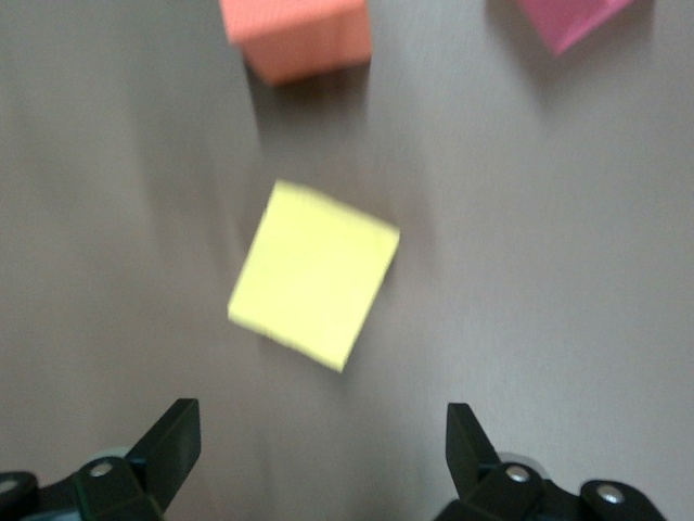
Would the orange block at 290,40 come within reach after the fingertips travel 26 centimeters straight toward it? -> Yes.
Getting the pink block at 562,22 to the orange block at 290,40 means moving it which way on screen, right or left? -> Left.
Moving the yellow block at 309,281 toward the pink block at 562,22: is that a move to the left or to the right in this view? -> Right.
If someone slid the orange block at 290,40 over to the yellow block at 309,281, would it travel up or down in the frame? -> Down.
